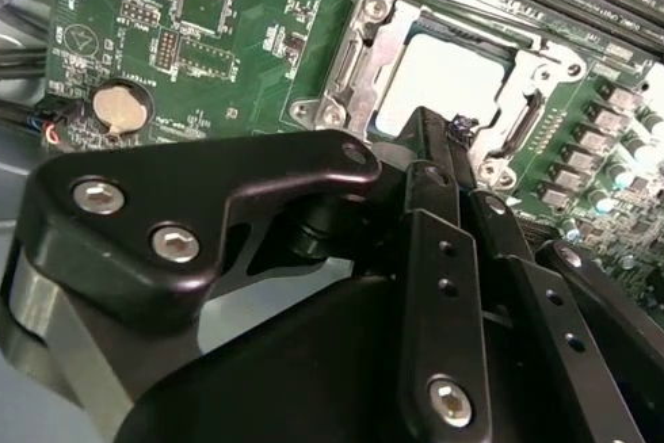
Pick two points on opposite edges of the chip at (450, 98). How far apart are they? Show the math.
Physical size ≈ 4.2 cm
Edges: (393, 79), (493, 113)
Apparent size = √((493 - 393)² + (113 - 79)²) = 106 px
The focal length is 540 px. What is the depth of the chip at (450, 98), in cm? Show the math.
Distance = focal length · physical size / apparent size = 540 · 4.2 / 106 = 21.4 cm
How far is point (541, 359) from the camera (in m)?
0.080
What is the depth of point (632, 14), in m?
0.197
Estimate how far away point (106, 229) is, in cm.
6.7
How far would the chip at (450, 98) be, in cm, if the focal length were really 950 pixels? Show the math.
Distance = focal length · physical size / apparent size = 950 · 4.2 / 106 = 37.6 cm
